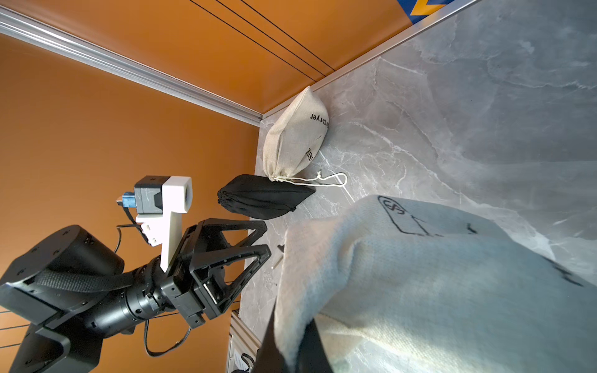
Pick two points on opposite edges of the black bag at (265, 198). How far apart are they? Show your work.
Actual span ≈ 19.2 cm
Opposite edges: (221, 189), (296, 205)
Span in the image = √((296 - 221)² + (205 - 189)²) = 77 px
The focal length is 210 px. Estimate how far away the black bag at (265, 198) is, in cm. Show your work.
Distance = focal length · actual span / span in the image = 210 · 19.2 / 77 = 52.4 cm
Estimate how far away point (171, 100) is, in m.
0.709
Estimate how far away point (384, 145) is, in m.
0.410
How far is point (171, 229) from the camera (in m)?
0.214
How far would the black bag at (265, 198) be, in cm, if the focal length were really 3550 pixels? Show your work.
Distance = focal length · actual span / span in the image = 3550 · 19.2 / 77 = 885.2 cm
